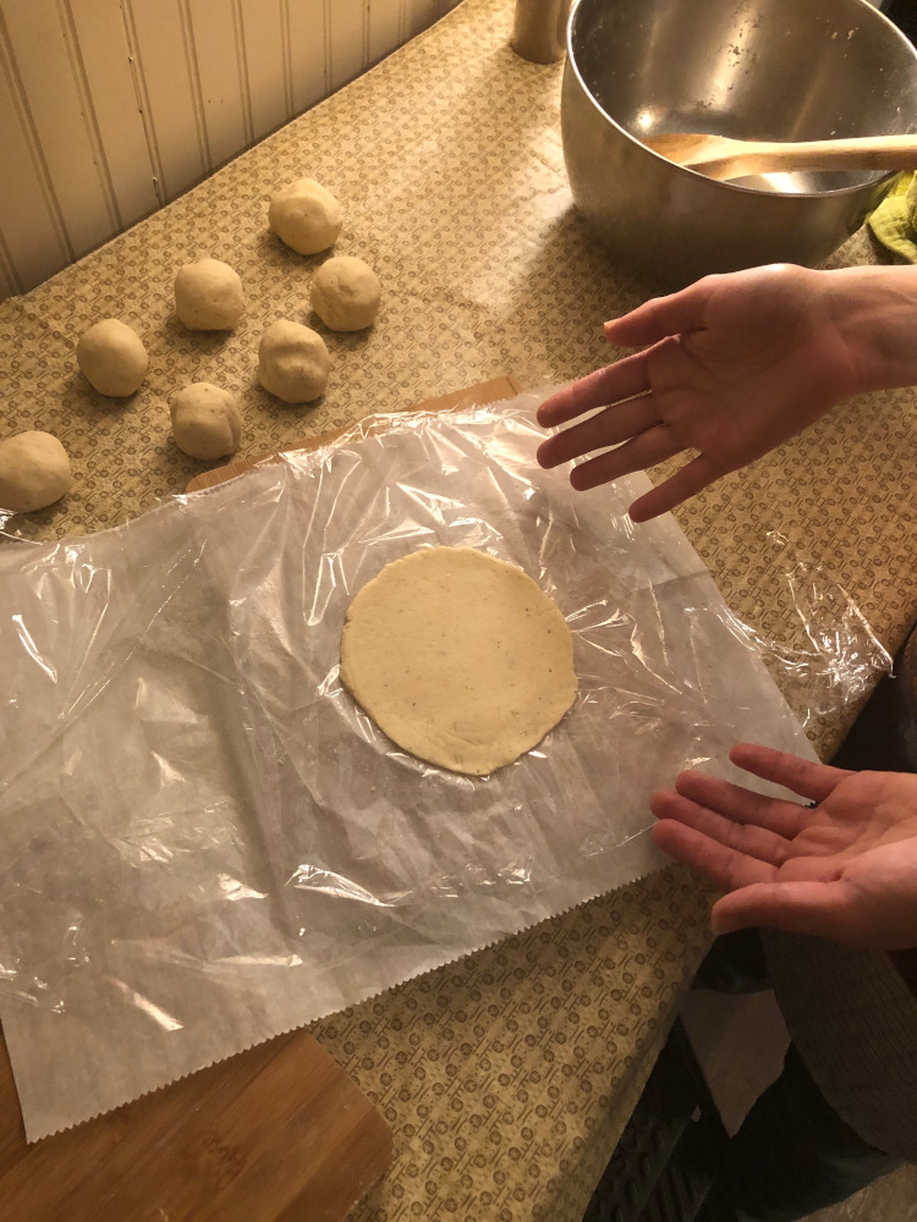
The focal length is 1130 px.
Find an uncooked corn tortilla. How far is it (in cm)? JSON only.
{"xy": [459, 658], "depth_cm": 65.2}
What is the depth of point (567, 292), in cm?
83.4
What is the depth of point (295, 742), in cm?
60.2
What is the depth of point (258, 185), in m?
0.845
